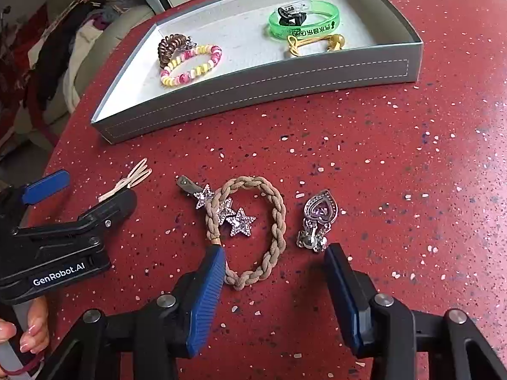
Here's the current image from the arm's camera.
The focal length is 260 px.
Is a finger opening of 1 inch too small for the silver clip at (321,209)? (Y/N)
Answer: N.
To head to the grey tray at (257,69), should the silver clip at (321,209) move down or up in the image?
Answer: Up.
